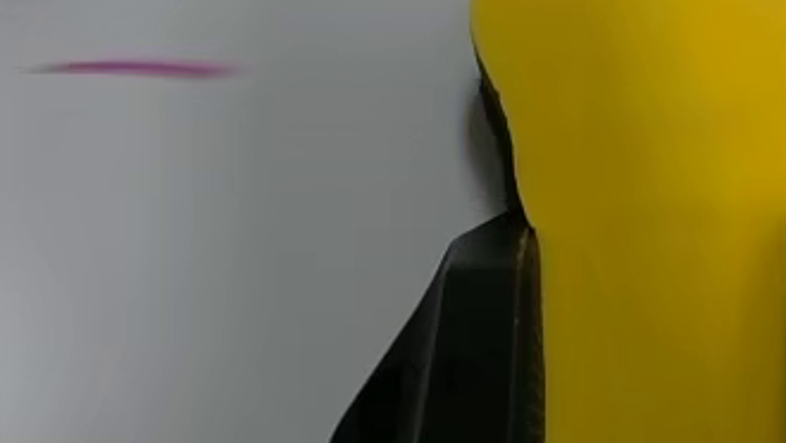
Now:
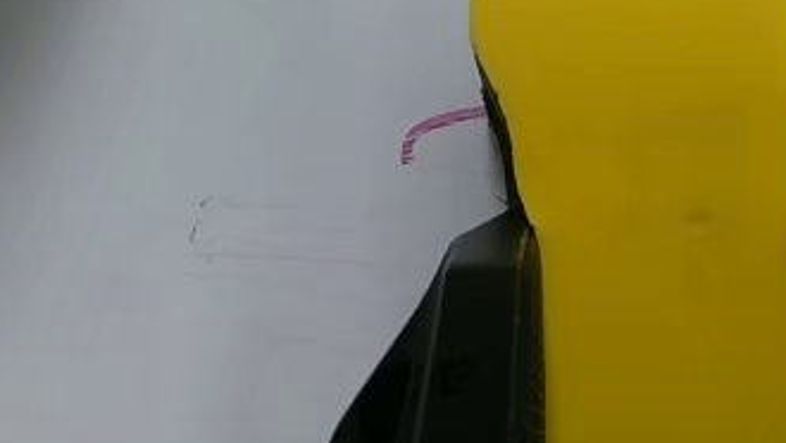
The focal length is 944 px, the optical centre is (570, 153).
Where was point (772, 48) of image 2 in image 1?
moved
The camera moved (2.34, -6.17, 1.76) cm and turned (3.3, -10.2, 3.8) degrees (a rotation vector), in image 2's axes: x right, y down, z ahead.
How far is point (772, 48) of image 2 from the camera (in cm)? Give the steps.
Same point in image 1: it moved, so can't triangulate
Depth by eye ≈ 9.9 cm
